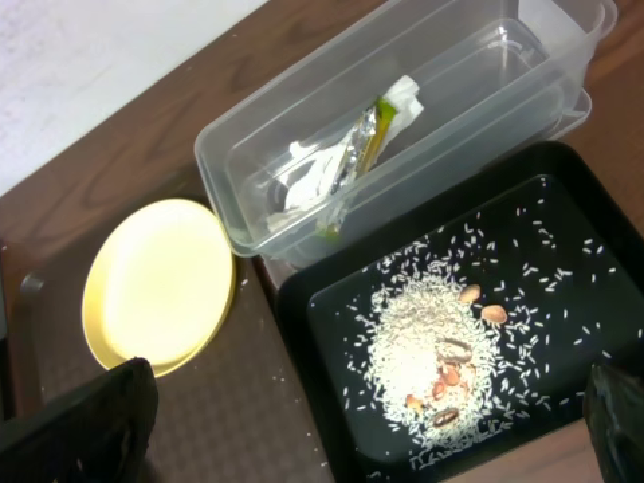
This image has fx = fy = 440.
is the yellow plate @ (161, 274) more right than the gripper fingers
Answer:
no
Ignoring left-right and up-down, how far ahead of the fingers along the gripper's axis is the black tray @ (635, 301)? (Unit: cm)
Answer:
I'd say 19.6 cm.
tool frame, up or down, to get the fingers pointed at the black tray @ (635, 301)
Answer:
In gripper coordinates, pointing straight at the black tray @ (635, 301) requires the gripper to move down.
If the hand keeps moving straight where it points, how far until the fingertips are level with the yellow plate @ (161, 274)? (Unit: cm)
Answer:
Estimated 32.8 cm.
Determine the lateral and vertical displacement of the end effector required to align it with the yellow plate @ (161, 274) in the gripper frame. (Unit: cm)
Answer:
Move 21.7 cm to the left and 15.2 cm down.
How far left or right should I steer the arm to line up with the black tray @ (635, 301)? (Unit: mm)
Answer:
195 mm to the right or so.
